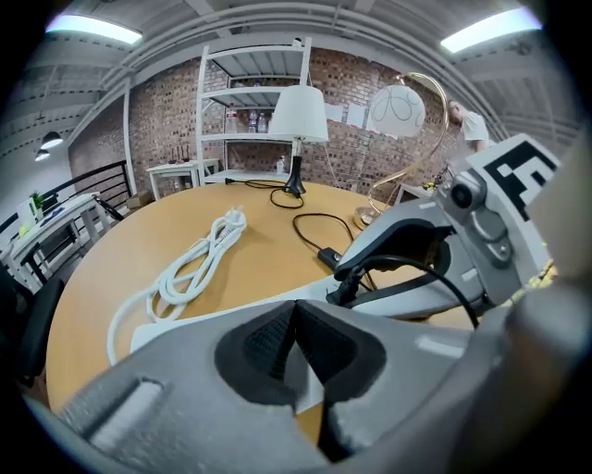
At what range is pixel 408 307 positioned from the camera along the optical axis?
0.232 ft

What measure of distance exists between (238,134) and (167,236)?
4.041 feet

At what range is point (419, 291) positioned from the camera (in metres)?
0.07

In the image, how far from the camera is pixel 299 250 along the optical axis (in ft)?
0.75

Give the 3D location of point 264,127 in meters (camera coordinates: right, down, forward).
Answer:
(-0.293, -1.006, 1.104)

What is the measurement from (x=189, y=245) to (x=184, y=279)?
86mm

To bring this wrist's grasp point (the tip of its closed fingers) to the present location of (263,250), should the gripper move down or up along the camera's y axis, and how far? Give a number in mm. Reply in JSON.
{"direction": "up", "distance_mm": 28}

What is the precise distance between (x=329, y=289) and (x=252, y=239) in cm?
15.8

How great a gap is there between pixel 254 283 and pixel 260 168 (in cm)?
195.7

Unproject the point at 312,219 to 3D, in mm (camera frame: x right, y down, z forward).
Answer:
(41, -36, 335)

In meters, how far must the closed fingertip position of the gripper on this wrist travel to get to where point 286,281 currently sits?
0.07

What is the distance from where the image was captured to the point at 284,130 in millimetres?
358

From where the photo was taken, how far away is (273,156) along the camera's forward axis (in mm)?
1713

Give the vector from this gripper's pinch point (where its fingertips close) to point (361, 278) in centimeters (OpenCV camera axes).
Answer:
(4.5, -1.9, -0.7)

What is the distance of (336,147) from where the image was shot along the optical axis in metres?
1.64

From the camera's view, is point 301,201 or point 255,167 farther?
point 255,167

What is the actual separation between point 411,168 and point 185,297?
0.44 metres

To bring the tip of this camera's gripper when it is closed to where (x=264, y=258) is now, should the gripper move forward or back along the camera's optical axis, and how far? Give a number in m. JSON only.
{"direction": "forward", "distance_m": 0.094}

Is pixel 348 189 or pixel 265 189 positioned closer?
pixel 265 189

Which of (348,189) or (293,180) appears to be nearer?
(293,180)

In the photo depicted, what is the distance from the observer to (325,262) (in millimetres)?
202

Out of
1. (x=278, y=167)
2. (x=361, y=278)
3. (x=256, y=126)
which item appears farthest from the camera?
(x=278, y=167)

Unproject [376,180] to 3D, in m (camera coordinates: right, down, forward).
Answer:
(1.202, -0.816, 1.842)

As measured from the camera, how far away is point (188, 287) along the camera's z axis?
136 millimetres

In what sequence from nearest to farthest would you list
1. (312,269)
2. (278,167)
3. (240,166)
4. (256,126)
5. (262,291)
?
(262,291), (312,269), (256,126), (278,167), (240,166)

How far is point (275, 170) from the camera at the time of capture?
1.80 meters

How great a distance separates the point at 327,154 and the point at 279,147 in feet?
2.10
